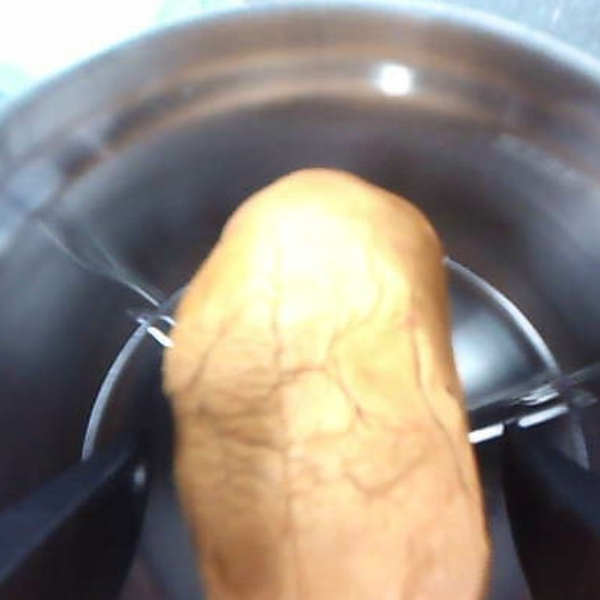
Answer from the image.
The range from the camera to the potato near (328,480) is 9.8 centimeters.
